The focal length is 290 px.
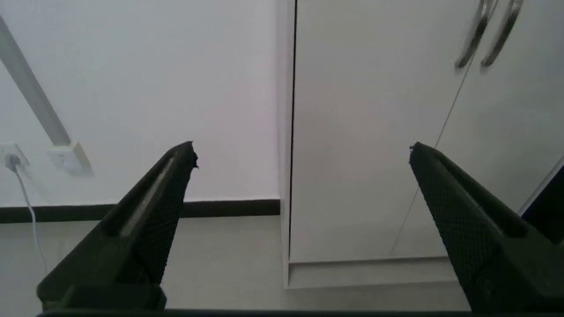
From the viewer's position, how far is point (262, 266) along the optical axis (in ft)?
2.686

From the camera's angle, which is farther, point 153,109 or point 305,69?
point 153,109

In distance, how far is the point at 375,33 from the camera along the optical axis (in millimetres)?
364

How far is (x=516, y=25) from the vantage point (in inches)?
14.59

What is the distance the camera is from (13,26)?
0.582 m

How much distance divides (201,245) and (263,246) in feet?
0.619

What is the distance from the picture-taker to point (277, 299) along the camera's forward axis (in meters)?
0.756

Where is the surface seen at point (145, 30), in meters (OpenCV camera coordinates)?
(-0.285, -0.279, 0.600)

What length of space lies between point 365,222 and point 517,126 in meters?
0.320

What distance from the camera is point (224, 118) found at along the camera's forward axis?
0.725 meters

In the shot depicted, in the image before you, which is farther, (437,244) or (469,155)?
(437,244)

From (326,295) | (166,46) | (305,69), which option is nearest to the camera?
(305,69)

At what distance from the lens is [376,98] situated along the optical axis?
1.383ft

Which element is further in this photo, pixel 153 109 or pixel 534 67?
pixel 153 109

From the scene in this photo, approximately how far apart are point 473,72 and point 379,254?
1.547 ft

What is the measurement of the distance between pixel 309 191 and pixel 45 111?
0.660 meters

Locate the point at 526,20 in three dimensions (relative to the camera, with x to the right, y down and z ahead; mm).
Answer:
(323, -185, 368)

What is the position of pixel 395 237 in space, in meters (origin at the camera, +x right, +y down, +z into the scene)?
(0.270, 0.177, 0.668)

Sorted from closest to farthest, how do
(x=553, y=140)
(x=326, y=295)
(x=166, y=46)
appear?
(x=553, y=140) → (x=166, y=46) → (x=326, y=295)

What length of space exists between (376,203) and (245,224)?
0.463 meters

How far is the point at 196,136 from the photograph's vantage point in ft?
2.452

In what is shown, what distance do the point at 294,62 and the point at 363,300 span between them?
2.199ft

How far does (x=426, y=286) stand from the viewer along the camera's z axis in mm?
801
